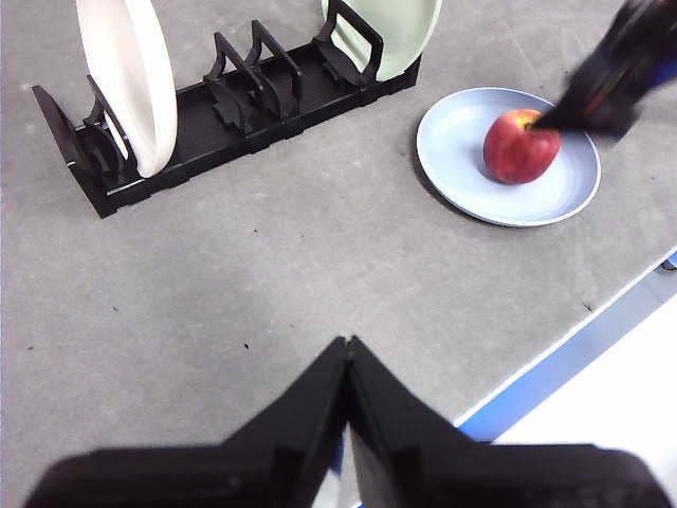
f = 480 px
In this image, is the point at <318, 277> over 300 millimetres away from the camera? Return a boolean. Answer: True
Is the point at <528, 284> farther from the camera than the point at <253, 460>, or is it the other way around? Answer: The point at <528, 284>.
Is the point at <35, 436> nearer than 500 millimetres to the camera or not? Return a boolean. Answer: True
